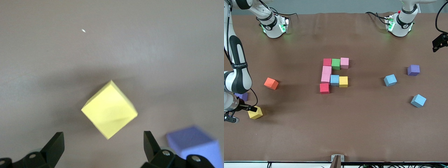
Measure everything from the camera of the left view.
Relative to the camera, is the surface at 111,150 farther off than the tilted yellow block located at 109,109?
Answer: yes
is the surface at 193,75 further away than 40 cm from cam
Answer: no
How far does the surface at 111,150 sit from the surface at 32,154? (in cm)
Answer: approx 19.6 cm
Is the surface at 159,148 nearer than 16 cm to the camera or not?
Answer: yes
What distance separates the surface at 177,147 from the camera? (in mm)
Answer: Maybe 224 mm.
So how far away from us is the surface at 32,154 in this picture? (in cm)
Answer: Looks like 10.4 cm.
